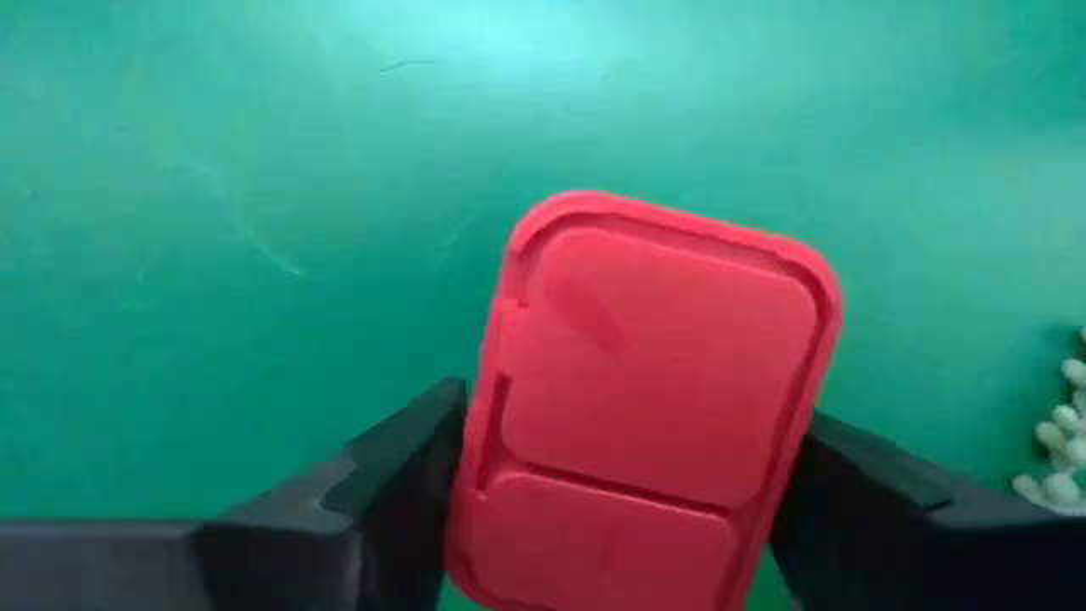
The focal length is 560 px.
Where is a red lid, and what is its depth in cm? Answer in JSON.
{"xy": [662, 331], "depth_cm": 7.7}
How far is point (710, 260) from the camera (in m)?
0.076
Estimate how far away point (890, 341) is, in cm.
15.9
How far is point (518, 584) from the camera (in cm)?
8.4
